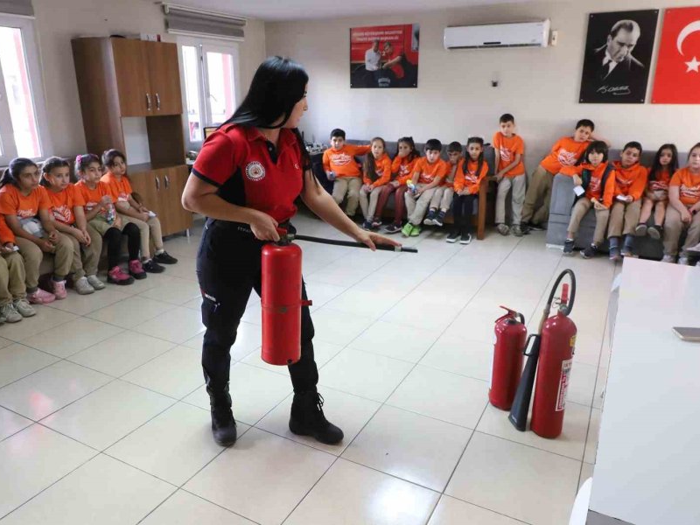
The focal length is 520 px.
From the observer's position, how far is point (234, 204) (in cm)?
181

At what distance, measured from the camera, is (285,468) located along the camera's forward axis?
6.76 ft

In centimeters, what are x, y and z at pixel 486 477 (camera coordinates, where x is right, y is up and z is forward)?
(52, -82, 202)

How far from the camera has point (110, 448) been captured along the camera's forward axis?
2.16 metres

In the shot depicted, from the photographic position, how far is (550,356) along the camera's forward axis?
210 centimetres

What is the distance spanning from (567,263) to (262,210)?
143 inches

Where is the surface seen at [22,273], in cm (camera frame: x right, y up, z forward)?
(-224, -7, 355)

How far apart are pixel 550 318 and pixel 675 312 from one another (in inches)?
19.2

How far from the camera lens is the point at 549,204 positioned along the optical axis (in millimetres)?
5851

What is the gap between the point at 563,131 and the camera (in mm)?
5692

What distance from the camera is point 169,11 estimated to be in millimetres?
5431

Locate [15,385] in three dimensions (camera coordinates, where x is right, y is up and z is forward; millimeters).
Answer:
(-1700, -624, 2640)

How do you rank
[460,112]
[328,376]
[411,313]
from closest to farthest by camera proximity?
1. [328,376]
2. [411,313]
3. [460,112]

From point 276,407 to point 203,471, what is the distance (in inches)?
19.9

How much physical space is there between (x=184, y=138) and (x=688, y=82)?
5.06 metres

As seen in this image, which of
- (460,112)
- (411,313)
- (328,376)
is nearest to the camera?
(328,376)

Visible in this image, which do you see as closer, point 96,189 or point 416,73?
point 96,189

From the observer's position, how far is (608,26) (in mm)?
5269

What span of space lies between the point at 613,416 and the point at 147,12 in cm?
568

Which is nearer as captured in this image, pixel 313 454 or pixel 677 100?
pixel 313 454

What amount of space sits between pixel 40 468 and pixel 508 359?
1985 mm

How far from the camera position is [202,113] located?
622cm

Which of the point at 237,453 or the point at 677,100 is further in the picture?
the point at 677,100
